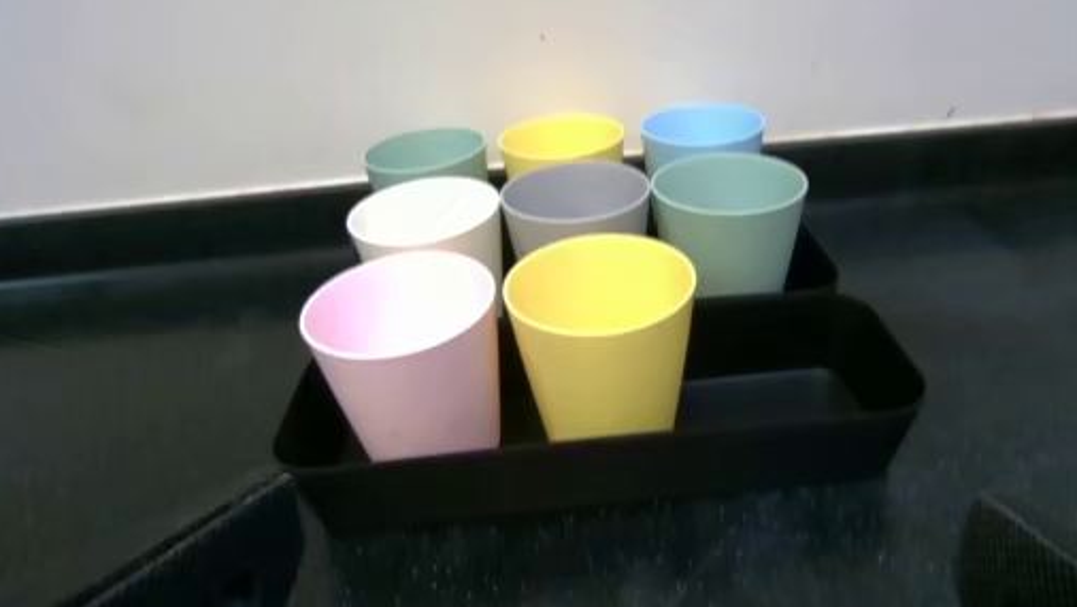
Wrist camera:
Is the breadth of the yellow cup located at [599, 290] smaller than 1.5 inches? Write 1 for yes and 0 for no.
0
The pink cup located at [396, 320] less wide than 6 inches? Write 1 for yes and 0 for no.
1
Tell me the distance from the viewpoint to the yellow cup located at [599, 290]. Use inches.
about 11.7 inches
